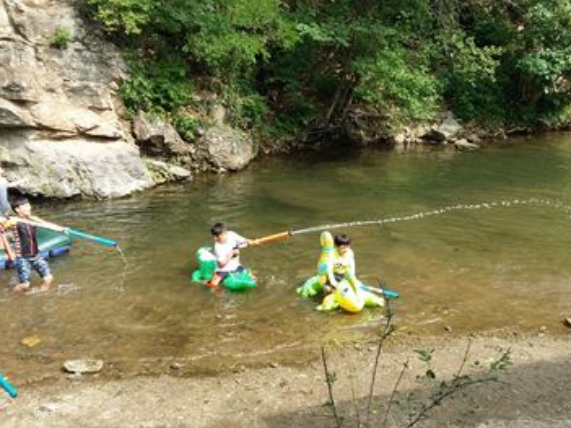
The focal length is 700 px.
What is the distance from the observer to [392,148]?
21500 millimetres

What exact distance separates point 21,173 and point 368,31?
9194mm

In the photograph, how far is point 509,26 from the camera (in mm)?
24097

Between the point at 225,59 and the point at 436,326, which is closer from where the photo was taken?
the point at 436,326

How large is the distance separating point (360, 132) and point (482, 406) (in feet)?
51.4

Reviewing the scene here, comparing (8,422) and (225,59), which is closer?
(8,422)

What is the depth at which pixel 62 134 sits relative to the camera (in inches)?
609

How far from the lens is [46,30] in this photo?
15.8 meters

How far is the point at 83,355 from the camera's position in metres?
8.29

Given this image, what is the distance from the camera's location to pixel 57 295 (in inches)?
401

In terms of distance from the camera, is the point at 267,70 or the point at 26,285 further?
the point at 267,70

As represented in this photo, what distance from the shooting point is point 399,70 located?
1900 centimetres

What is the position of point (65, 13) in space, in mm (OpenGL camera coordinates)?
(-4765, 4374, -16062)

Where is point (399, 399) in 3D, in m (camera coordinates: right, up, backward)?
(1.15, -1.87, -6.88)

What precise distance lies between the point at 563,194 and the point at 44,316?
39.0 feet

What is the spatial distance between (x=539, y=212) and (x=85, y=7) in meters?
11.0

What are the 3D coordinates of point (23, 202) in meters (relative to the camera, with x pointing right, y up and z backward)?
(-3.64, 0.15, -10.23)

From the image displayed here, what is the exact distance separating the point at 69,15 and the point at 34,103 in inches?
90.3

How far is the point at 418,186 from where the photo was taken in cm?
1671

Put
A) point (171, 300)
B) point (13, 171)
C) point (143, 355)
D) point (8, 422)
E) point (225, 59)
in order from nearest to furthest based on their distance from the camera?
point (8, 422)
point (143, 355)
point (171, 300)
point (13, 171)
point (225, 59)

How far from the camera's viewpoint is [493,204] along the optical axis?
15067mm

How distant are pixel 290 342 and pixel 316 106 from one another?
530 inches

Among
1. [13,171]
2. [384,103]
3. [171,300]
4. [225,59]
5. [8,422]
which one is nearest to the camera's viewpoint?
[8,422]
